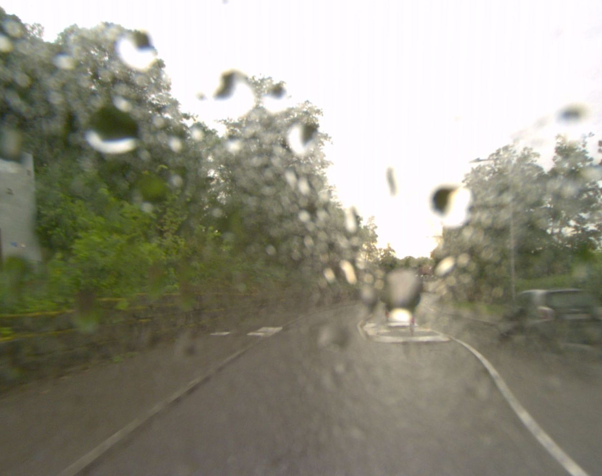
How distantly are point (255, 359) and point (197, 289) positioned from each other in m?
7.00

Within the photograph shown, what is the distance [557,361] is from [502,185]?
35.8m

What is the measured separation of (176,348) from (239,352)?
232 cm

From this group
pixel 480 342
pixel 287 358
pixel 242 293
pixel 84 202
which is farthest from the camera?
pixel 84 202

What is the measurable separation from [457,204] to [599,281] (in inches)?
1685

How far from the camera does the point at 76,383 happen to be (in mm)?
7207

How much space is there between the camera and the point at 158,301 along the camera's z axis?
41.3 ft

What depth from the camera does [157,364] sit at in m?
9.30

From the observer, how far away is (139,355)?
1023 centimetres

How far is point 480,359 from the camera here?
31.2ft

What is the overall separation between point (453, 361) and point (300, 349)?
448 cm

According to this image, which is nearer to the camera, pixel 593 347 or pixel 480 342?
pixel 593 347

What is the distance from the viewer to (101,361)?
28.0 feet

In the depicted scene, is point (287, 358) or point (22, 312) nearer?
point (22, 312)

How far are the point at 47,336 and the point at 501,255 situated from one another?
1567 inches

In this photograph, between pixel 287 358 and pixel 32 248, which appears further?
pixel 32 248

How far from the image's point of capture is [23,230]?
19444mm

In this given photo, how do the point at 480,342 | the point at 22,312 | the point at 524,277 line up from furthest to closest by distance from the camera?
the point at 524,277 > the point at 480,342 > the point at 22,312

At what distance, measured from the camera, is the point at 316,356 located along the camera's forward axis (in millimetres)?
10448

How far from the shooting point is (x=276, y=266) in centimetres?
3594

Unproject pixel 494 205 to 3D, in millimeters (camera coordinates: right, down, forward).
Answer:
(18736, -2939, 41299)

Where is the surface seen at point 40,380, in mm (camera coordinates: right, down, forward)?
(-4295, 2341, 6543)

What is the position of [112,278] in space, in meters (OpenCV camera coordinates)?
(-5.18, 1.14, 11.29)
